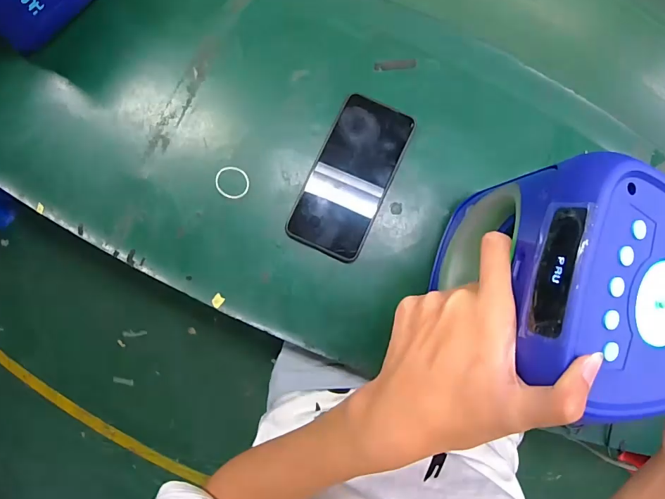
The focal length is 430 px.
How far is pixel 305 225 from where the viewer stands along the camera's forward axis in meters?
0.43

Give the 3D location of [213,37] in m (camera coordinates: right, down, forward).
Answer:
(-0.145, -0.243, 0.447)

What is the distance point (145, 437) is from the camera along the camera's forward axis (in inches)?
48.39

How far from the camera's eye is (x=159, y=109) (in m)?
0.45

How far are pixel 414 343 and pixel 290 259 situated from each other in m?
0.22

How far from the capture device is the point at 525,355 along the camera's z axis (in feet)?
0.70

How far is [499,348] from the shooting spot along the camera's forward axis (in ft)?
0.72

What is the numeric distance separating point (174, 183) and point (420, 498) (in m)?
0.42

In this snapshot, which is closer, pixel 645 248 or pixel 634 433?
pixel 645 248

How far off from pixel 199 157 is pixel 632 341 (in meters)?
0.43

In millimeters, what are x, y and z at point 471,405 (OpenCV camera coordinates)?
(75, 86, 217)

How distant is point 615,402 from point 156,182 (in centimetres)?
45.9

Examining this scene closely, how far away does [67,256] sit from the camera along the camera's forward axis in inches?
46.66

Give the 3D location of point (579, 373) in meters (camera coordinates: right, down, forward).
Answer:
(0.118, 0.062, 0.179)

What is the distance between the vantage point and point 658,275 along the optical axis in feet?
0.66

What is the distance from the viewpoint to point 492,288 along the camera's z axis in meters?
0.23

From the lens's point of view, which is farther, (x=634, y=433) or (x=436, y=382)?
(x=634, y=433)

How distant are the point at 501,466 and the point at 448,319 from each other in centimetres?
36.1

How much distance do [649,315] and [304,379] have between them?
0.48 m

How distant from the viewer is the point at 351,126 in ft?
1.42
